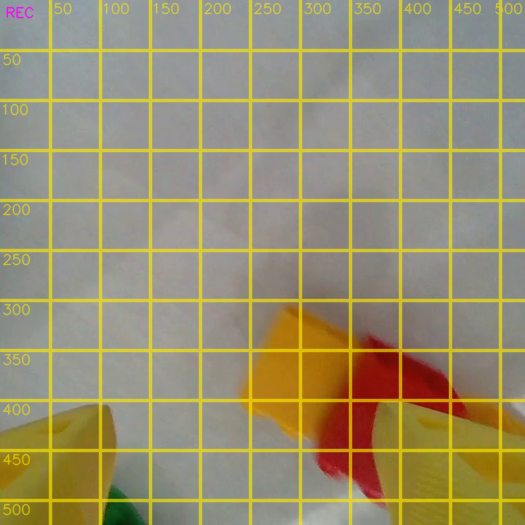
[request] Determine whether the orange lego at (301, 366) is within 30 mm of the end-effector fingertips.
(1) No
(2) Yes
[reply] 1
